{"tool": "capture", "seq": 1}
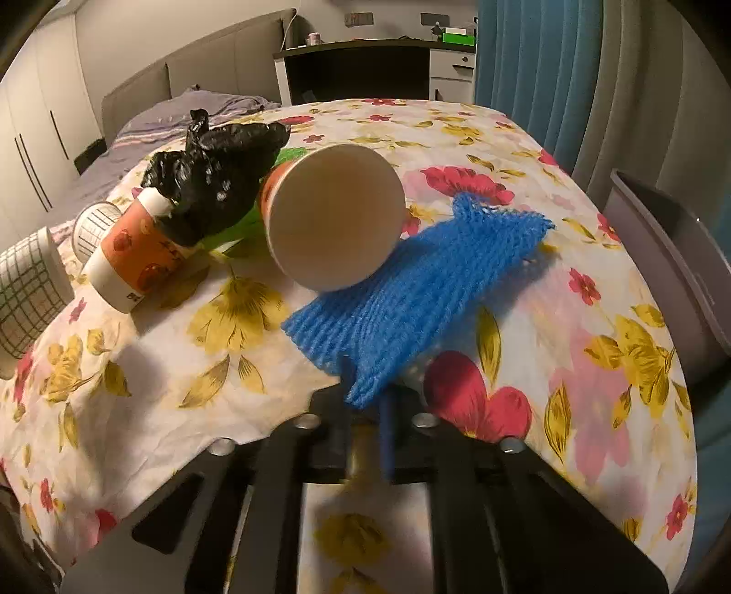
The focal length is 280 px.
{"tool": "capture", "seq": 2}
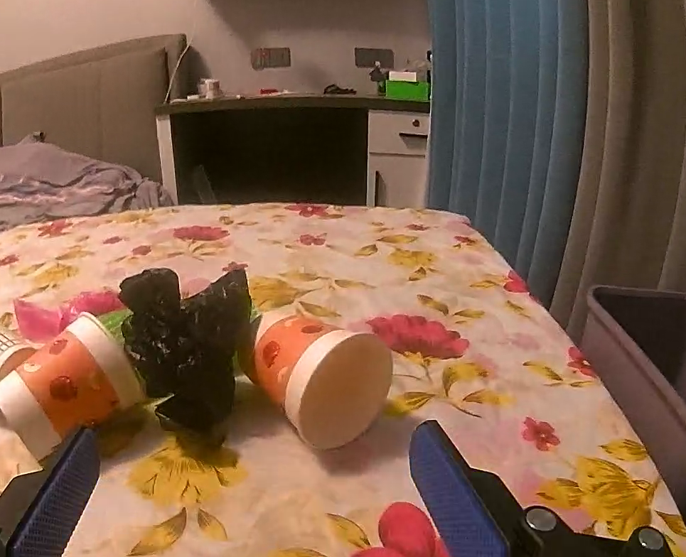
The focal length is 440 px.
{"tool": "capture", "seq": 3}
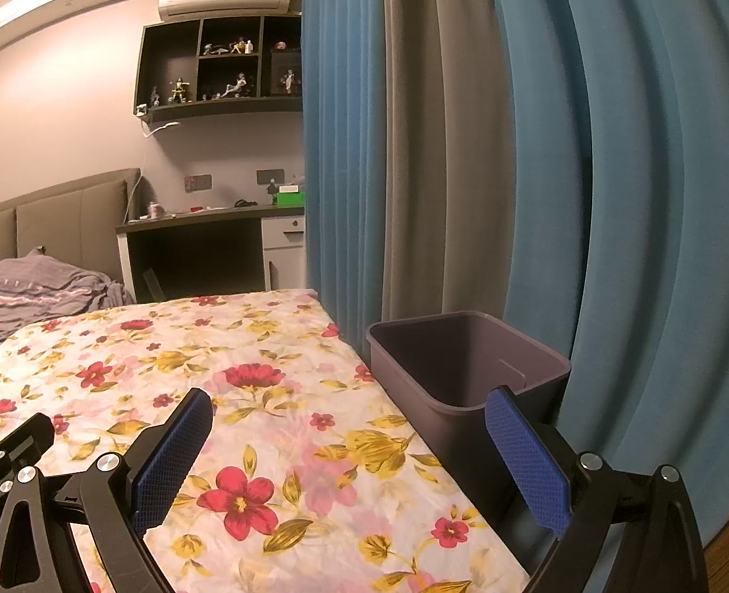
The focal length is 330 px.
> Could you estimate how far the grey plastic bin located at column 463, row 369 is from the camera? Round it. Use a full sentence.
The depth of the grey plastic bin located at column 463, row 369 is 58 centimetres.
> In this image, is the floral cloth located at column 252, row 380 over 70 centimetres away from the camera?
no
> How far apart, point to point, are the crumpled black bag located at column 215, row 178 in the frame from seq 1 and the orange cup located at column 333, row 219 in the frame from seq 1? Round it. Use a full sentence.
From the crumpled black bag located at column 215, row 178 in the frame from seq 1 to the orange cup located at column 333, row 219 in the frame from seq 1 it is 8 centimetres.
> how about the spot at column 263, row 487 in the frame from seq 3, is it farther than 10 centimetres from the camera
yes
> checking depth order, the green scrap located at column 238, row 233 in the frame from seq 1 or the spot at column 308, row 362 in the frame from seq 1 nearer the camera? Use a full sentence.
Of the green scrap located at column 238, row 233 in the frame from seq 1 and the spot at column 308, row 362 in the frame from seq 1, the lower depth value goes to the spot at column 308, row 362 in the frame from seq 1.
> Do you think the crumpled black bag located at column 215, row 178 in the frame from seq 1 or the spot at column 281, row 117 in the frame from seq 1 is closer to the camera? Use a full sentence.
Out of the crumpled black bag located at column 215, row 178 in the frame from seq 1 and the spot at column 281, row 117 in the frame from seq 1, closest to the camera is the crumpled black bag located at column 215, row 178 in the frame from seq 1.
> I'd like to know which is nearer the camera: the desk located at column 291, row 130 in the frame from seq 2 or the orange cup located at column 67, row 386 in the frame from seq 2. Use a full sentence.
Of the orange cup located at column 67, row 386 in the frame from seq 2 and the desk located at column 291, row 130 in the frame from seq 2, the one nearer the lens is the orange cup.
